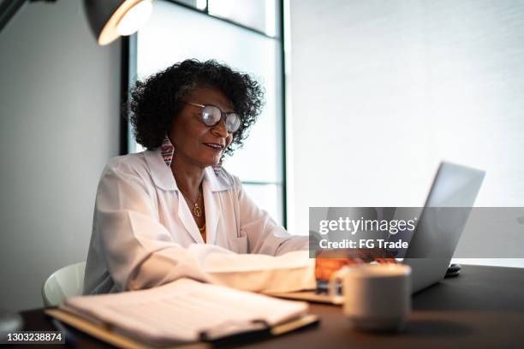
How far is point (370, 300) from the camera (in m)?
0.692
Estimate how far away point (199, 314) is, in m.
0.706
